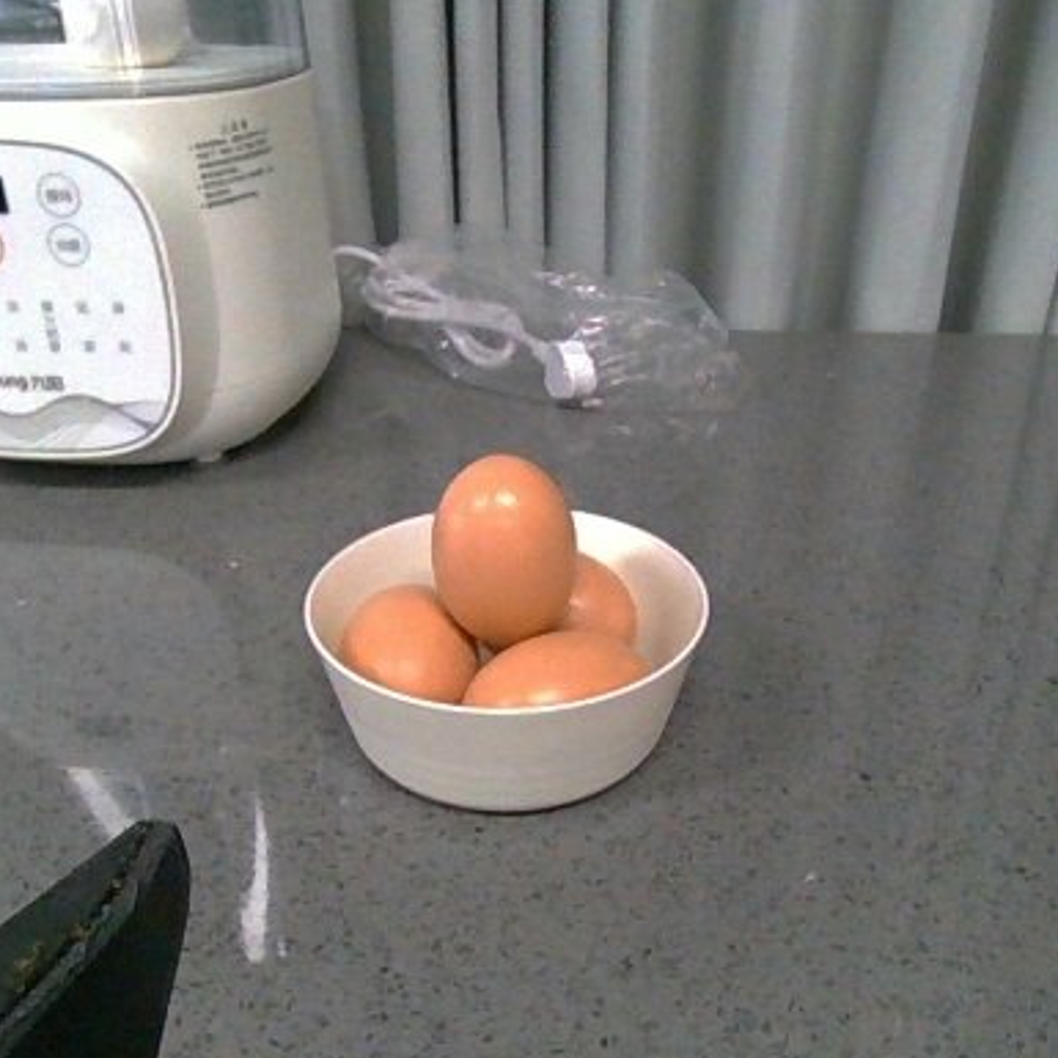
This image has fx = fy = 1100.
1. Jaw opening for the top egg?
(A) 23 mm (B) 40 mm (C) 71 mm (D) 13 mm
(B) 40 mm
